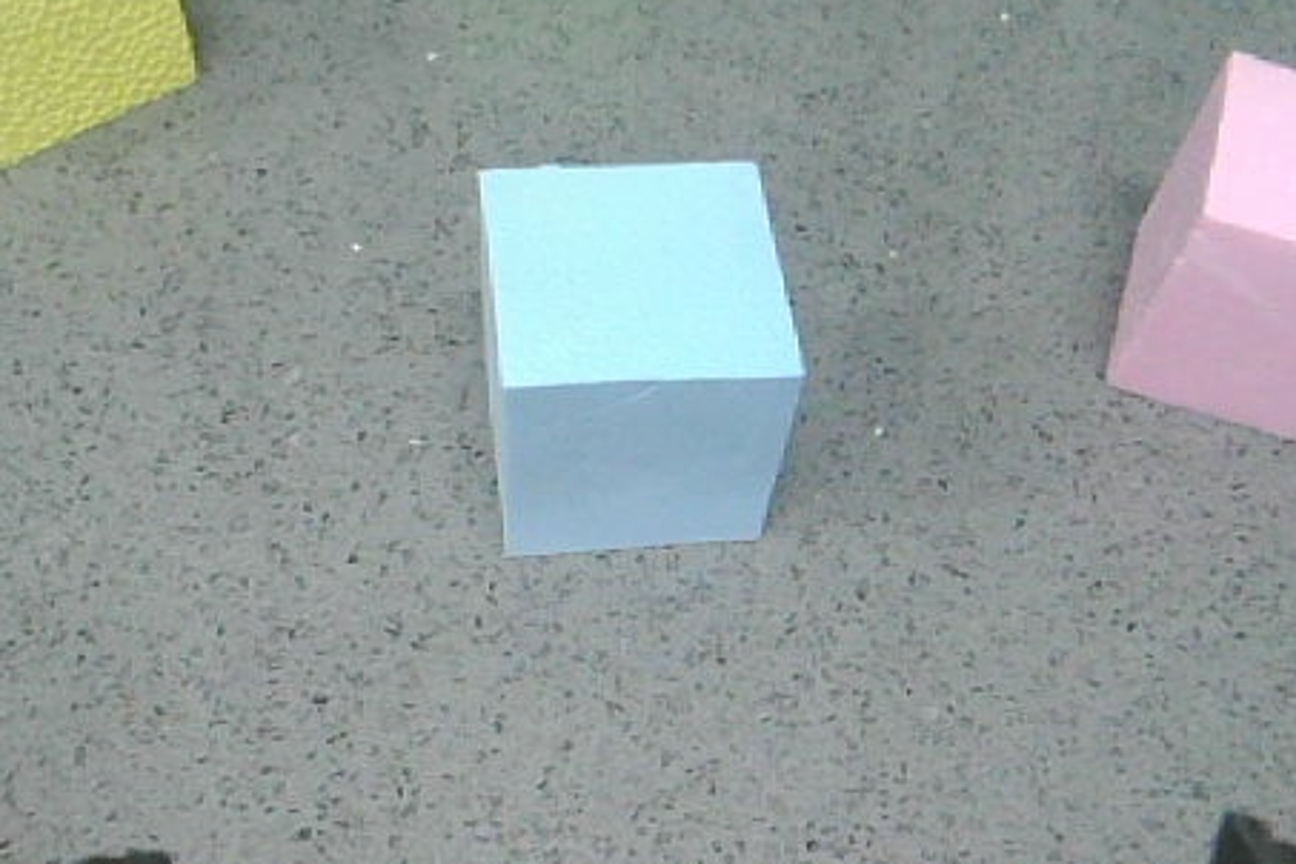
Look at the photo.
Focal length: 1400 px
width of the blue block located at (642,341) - 6 cm.
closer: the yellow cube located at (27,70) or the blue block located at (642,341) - The blue block.
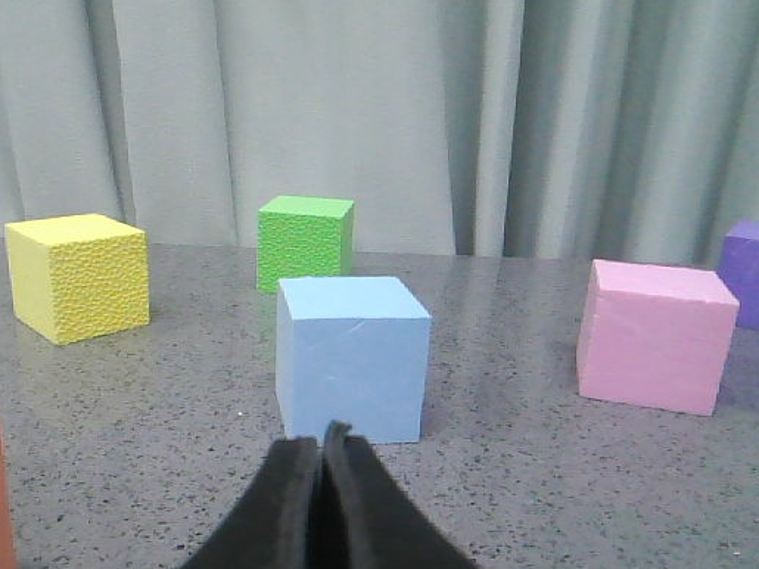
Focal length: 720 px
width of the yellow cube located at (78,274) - 8 cm.
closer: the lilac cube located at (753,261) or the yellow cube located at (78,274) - The yellow cube.
